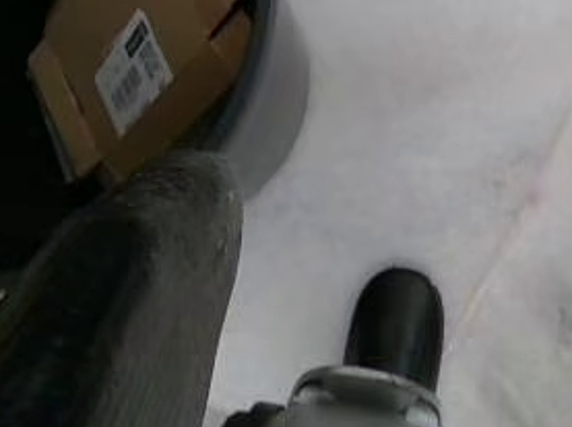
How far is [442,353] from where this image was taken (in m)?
0.642

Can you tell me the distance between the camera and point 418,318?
602 mm

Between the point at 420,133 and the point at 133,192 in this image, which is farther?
the point at 420,133

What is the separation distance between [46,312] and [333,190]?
0.592 metres

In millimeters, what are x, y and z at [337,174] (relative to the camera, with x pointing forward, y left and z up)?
(656, -40, 31)

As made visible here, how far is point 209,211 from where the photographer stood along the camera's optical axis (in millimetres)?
91

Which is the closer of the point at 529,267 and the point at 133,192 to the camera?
the point at 133,192

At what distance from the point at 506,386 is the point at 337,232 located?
0.570ft

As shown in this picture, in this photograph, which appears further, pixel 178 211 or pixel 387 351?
pixel 387 351

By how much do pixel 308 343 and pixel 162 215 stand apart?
592 mm

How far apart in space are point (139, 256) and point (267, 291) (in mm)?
598

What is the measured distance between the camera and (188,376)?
0.292 ft

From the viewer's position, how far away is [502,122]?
2.078 feet

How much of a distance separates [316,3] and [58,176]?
0.236 m

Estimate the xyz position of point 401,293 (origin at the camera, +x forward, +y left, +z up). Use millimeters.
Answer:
(617, -84, -58)

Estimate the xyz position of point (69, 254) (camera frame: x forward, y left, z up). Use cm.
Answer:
(7.4, 1.8, -0.3)

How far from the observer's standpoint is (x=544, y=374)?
63.2 centimetres

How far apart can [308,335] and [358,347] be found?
0.068m

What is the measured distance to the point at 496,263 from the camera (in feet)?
2.083

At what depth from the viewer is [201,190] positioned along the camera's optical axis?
3.60 inches

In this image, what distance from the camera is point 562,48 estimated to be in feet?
2.048
